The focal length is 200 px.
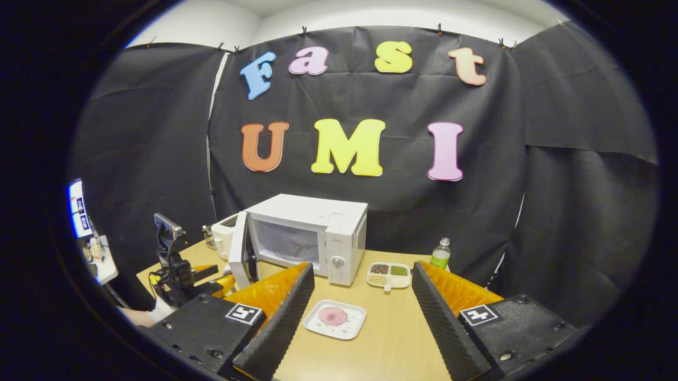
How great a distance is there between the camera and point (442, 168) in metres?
0.809

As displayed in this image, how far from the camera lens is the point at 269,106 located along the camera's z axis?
977mm

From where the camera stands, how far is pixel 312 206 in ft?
2.602

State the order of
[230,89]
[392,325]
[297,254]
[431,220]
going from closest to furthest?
1. [392,325]
2. [297,254]
3. [431,220]
4. [230,89]

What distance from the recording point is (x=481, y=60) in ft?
1.913

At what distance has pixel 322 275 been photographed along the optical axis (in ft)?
2.183

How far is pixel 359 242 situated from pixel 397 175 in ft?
1.372

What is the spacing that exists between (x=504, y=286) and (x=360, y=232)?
3.094ft

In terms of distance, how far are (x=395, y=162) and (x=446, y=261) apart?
1.807 ft

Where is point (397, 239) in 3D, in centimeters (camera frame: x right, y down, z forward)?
(29.6, 28.9, 95.8)

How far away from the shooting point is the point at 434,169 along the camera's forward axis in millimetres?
824

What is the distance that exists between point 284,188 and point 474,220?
1.037 meters

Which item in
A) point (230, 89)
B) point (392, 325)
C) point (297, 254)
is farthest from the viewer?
point (230, 89)

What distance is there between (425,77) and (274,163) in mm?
952

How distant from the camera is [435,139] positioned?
793 millimetres

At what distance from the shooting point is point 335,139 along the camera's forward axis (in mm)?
965

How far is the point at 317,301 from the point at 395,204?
0.617 metres

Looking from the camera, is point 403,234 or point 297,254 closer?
point 297,254

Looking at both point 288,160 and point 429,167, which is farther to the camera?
point 288,160

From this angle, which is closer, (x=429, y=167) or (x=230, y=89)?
(x=429, y=167)

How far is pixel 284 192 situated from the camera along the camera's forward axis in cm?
108.8

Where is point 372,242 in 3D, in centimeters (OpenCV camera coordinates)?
(17.6, 31.4, 100.2)

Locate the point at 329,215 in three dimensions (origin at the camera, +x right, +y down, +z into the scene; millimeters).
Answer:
(-34, 100, 696)
